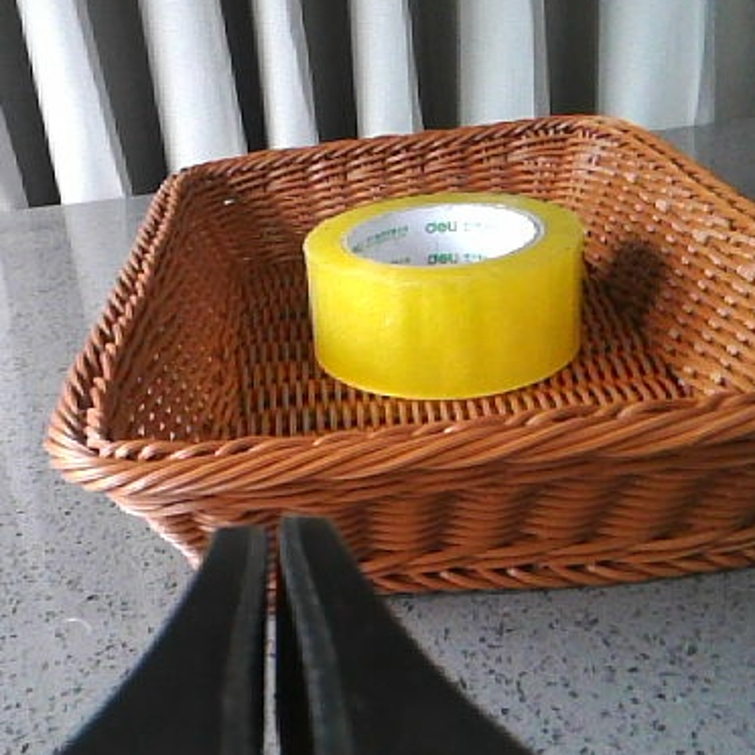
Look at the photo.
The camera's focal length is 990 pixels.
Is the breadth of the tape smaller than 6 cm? no
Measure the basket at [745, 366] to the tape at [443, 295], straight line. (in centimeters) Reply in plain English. Approximately 10.5 cm.
